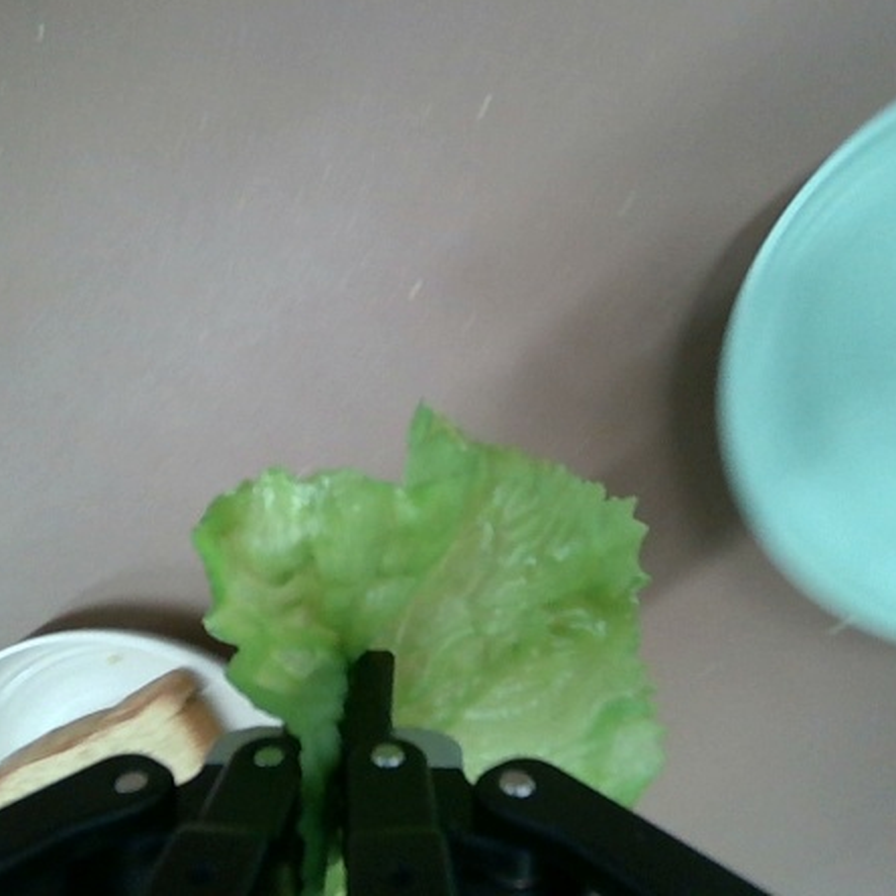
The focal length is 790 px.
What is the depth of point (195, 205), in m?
0.298
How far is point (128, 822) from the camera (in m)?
0.103
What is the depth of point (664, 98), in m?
0.267
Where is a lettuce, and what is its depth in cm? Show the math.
Location: (490, 567)
Opposite edges: (210, 630), (636, 596)
Apparent size = √((636 - 210)² + (630 - 596)²) = 427 px
Physical size ≈ 8.7 cm
Depth = focal length × physical size / apparent size = 790 × 8.7 / 427 = 16.1 cm
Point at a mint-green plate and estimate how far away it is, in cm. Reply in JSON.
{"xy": [880, 391], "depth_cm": 27.4}
